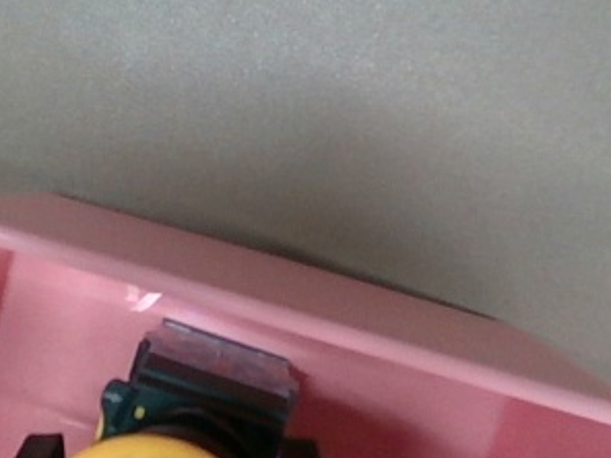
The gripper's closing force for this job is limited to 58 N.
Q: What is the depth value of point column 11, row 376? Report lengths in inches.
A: Maybe 7.8 in.
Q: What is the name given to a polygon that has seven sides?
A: A heptagon.
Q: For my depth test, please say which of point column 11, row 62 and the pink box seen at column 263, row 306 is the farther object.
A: Looks like point column 11, row 62.
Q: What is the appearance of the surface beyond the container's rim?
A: A plain, greyish surface.
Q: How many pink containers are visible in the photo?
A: There is one pink container visible.
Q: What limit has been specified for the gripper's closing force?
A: The closing force is limited to 58 N.
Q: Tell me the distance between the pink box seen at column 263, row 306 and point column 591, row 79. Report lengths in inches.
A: Around 4.1 in.
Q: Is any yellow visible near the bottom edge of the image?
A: Yes, it is.
